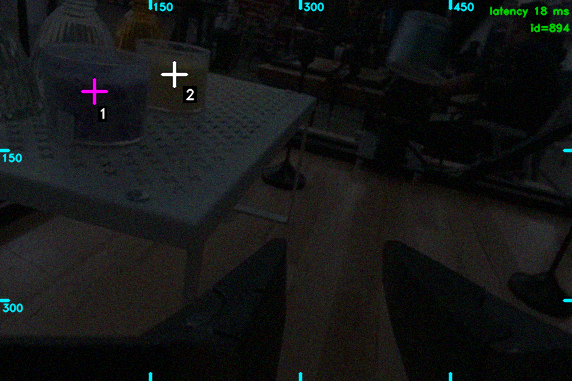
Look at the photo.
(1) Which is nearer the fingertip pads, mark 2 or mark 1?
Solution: mark 1
